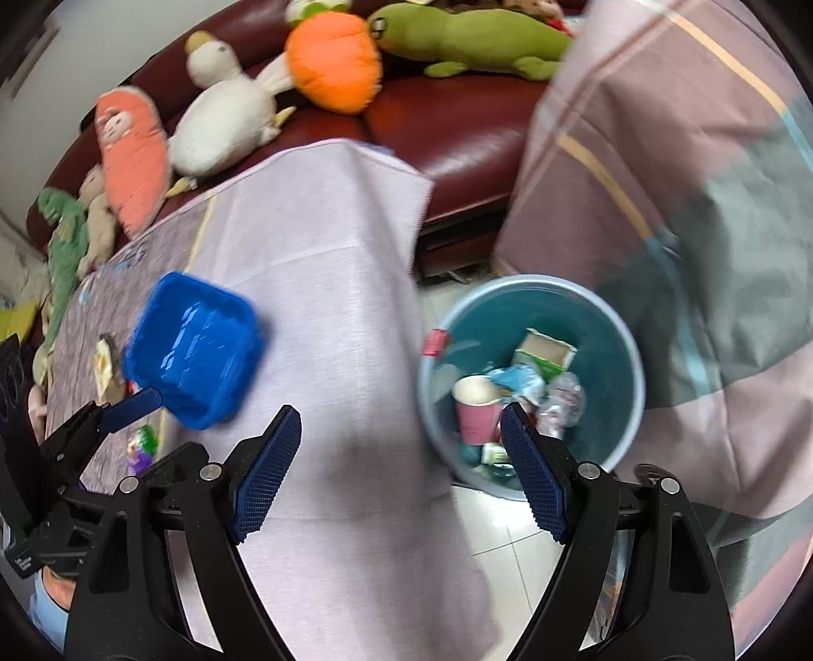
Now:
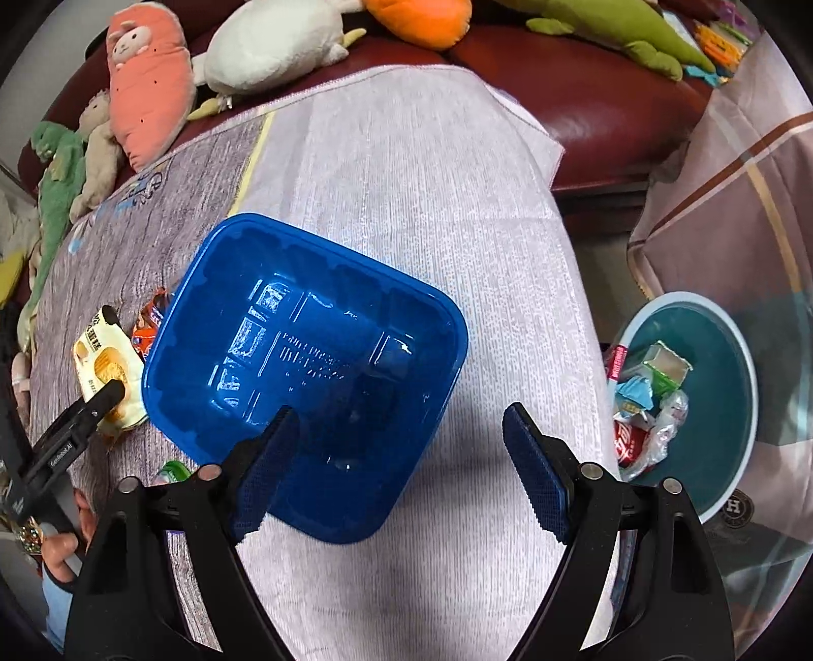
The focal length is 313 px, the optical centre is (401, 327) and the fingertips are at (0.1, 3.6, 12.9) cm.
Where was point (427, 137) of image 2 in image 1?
[291, 206]
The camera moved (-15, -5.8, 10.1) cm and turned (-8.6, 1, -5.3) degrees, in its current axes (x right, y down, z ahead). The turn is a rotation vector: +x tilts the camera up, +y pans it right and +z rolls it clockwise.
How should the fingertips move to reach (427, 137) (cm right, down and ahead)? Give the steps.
Same point in image 1: (291, 206)
Lens distortion: too large to triangulate
Depth ≈ 23.1 cm
Right of the camera ≈ 2.2 cm
Down from the camera ≈ -16.3 cm
Offset = (right, down, depth) - fingertips = (2.2, -16.3, 23.1) - (0.1, 3.6, 12.9) = (2.1, -19.9, 10.2) cm
Between the fingers? no
